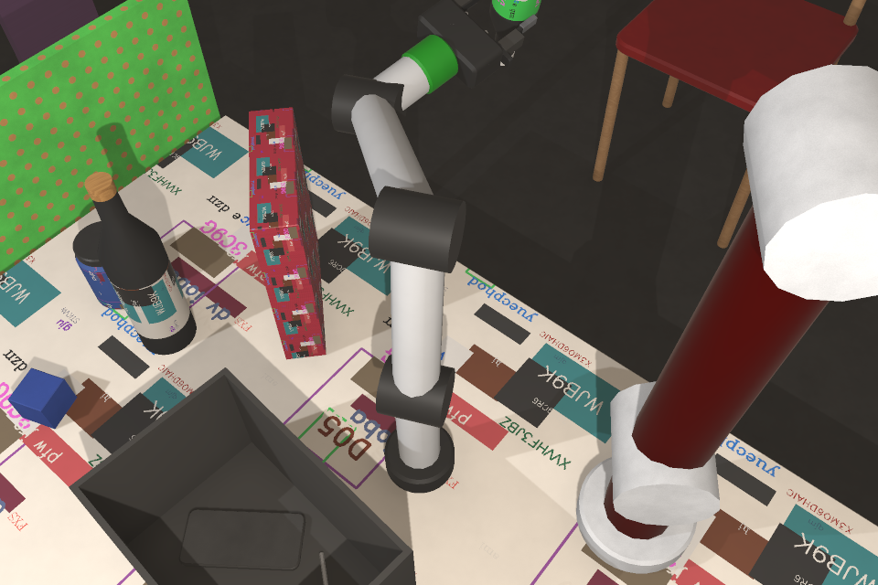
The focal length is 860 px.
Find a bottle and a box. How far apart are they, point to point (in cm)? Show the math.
Bottle: at (140, 272), depth ≈ 103.0 cm
Box: at (285, 231), depth ≈ 95.6 cm
Difference across the image ≈ 19.3 cm
Depth difference = 103.0 - 95.6 = 7.4 cm
Distance = sqrt(difference across the image^2 + depth difference^2) = sqrt(19.3^2 + 7.4^2) = 20.7 cm
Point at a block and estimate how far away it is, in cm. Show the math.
Location: (42, 398)
Edge pixels: (20, 382), (65, 413)
Size in the image = sqrt((65 - 20)^2 + (413 - 382)^2) = 55 px
Real size ≈ 6.6 cm
Distance from the camera = focal length * real size / size in the image = 860 * 6.6 / 55 = 103.2 cm
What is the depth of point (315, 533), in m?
1.018
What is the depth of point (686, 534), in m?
0.981
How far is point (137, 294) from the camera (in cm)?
105.8
